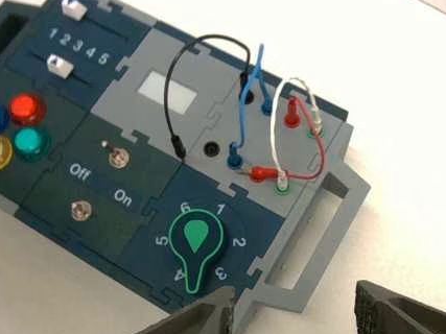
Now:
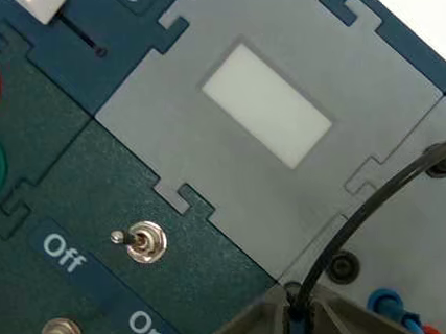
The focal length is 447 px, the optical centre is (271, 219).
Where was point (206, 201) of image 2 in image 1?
[145, 135]
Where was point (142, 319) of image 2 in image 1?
[120, 193]
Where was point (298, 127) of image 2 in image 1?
[182, 98]
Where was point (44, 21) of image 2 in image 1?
[64, 77]
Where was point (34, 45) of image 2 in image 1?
[60, 88]
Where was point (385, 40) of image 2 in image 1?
[215, 57]
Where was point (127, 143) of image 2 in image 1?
[106, 119]
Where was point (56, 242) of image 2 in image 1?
[76, 167]
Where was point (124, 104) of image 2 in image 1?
[103, 104]
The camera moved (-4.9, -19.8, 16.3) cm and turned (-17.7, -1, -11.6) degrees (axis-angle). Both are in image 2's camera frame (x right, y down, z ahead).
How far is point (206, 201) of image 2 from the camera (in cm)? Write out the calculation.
In image 1: (145, 135)
Lens distortion: small
Without the rotation = (145, 135) rotated by (17.7, 1, 11.6) degrees = (175, -48)
Disparity in y = -48 − 201 = -249 px
Pixels from centre = -48 − 219 = -267 px
Depth = (focal length × move down − pixels from centre × move ahead) / disparity = (447 × (-19.8) − (-267) × 16.3) / (-249) = (-8850.6 − (-4352.1)) / (-249) = -4498.5 / (-249) = 18.1 cm
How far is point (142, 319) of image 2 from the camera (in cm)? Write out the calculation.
In image 1: (120, 193)
Lens distortion: small
Without the rotation = (120, 193) rotated by (17.7, 1, 11.6) degrees = (141, 16)
Disparity in y = 16 − 319 = -303 px
Pixels from centre = 16 − 219 = -203 px
Depth = (focal length × move down − pixels from centre × move ahead) / disparity = (447 × (-19.8) − (-203) × 16.3) / (-303) = (-8850.6 − (-3308.9)) / (-303) = -5541.7 / (-303) = 18.3 cm
